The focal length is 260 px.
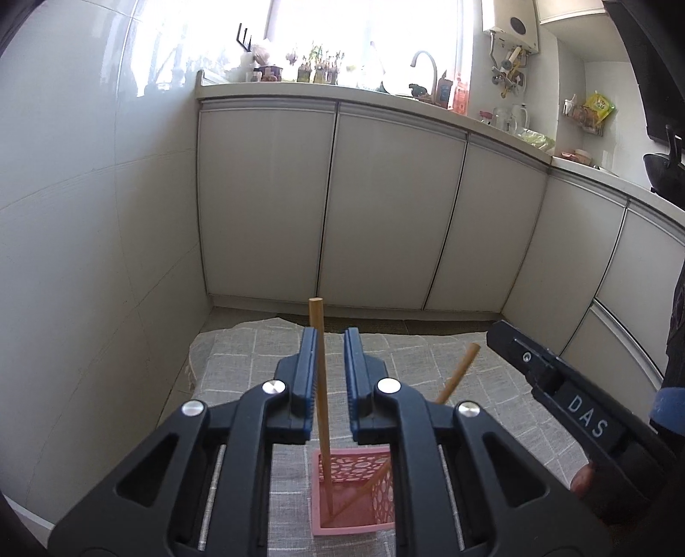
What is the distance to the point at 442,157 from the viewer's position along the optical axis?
0.656 metres

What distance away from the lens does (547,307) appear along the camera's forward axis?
67.5cm

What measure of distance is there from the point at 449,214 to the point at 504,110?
0.947 meters

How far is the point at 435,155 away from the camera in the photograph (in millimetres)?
654

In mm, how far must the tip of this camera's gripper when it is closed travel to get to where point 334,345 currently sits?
278

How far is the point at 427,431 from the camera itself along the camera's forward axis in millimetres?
55

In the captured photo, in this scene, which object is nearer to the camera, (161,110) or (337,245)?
(161,110)

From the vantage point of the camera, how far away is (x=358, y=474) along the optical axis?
191 mm

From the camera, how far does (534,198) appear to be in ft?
2.341

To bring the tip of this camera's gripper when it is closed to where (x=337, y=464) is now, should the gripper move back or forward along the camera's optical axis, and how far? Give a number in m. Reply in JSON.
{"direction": "forward", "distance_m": 0.048}

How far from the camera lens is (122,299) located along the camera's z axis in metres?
0.371

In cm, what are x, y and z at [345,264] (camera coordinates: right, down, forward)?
(4.4, -2.2, 79.8)

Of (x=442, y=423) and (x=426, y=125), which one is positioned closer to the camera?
(x=442, y=423)

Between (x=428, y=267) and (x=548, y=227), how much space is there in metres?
0.498

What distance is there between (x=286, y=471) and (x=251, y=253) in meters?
0.627

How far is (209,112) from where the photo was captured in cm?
54.1

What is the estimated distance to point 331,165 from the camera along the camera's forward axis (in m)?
0.654

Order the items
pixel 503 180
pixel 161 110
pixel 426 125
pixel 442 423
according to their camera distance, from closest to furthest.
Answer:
1. pixel 442 423
2. pixel 161 110
3. pixel 426 125
4. pixel 503 180

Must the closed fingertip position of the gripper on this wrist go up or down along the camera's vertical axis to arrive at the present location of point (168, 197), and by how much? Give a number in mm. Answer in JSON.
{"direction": "up", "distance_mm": 203}

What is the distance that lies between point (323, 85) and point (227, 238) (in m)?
0.497

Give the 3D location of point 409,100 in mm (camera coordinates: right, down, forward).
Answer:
(205, -445, 559)

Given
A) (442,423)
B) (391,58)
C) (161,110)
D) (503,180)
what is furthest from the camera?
(391,58)

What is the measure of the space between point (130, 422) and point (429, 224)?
0.936 m

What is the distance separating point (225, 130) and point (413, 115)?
0.501 m

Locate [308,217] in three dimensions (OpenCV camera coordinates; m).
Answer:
(-0.063, -0.148, 0.719)

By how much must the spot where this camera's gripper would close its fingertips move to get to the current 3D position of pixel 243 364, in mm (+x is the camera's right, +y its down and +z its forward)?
(-123, 97, 209)
